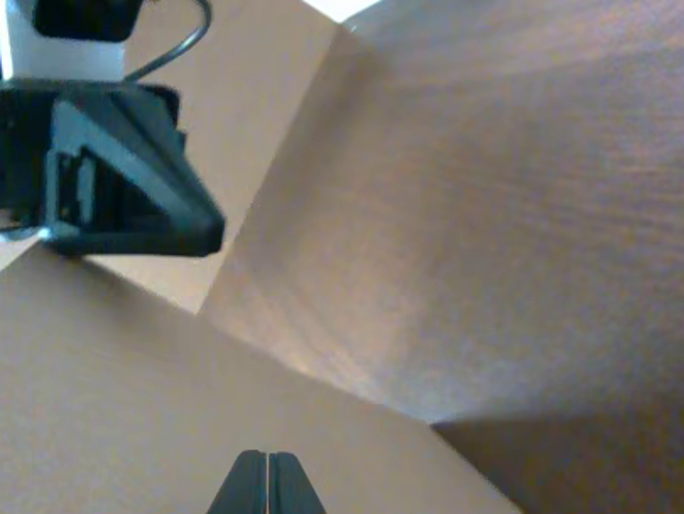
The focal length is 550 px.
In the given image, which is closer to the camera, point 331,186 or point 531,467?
point 531,467

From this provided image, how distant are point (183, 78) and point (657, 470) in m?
0.80

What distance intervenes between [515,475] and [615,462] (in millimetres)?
48

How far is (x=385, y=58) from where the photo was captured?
0.62m

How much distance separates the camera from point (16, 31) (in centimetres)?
19.5

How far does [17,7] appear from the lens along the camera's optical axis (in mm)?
193

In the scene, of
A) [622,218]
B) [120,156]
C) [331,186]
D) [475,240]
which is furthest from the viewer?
[331,186]

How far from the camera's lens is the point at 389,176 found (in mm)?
493

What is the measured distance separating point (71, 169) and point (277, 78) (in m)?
0.71

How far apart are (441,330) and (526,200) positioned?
0.295ft

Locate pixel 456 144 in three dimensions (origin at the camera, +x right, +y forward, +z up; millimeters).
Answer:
(82, 418, 82)

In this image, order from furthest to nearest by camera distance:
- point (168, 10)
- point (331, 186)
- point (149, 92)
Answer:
point (168, 10)
point (331, 186)
point (149, 92)

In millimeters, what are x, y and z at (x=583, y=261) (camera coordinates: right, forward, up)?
(114, 277, -2)

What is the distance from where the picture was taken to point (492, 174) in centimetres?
36.7

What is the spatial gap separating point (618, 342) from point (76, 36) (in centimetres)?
25.5

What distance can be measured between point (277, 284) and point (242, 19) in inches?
18.19

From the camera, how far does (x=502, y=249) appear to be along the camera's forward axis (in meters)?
0.33

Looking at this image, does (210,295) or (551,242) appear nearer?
(551,242)

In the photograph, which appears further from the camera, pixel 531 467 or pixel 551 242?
pixel 551 242

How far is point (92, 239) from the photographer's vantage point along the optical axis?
206 mm

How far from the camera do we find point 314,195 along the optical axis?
63.8 cm

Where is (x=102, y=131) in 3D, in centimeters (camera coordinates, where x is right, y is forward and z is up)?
(-8.6, 18.9, 4.5)

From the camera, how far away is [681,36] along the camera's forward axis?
0.29 m
